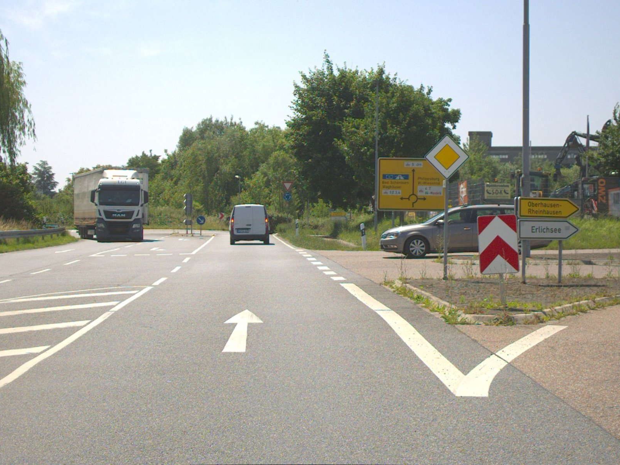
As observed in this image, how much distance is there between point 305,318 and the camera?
17762 millimetres

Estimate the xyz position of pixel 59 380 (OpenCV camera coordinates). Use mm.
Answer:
(-2240, 1314, 11835)

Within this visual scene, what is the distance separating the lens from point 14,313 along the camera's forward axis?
62.4ft

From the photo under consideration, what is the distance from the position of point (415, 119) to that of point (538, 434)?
6171 centimetres

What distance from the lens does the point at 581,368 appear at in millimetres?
12524

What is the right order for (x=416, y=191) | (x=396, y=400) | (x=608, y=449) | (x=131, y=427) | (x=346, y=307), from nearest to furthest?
1. (x=608, y=449)
2. (x=131, y=427)
3. (x=396, y=400)
4. (x=346, y=307)
5. (x=416, y=191)

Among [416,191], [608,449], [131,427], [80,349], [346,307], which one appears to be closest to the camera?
[608,449]

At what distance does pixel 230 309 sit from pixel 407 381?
804cm

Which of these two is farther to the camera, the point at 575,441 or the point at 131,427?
the point at 131,427

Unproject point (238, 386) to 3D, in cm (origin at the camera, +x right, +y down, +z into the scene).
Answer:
(-61, 131, 1138)

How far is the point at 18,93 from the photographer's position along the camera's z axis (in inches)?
3086

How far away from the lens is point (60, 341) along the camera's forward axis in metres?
15.3

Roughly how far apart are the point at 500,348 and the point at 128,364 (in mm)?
3977

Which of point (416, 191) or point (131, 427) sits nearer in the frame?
point (131, 427)

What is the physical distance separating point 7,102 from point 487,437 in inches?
2875

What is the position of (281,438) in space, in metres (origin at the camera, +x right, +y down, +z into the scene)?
(-0.20, 1.39, 9.01)

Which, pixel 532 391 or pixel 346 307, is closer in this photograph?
pixel 532 391

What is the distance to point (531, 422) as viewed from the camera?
31.5 ft

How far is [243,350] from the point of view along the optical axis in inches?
558

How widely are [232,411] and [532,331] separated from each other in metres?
6.59

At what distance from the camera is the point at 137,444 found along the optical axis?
28.6 feet

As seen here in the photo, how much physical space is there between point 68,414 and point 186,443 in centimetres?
161

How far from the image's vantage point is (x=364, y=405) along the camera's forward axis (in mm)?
10413
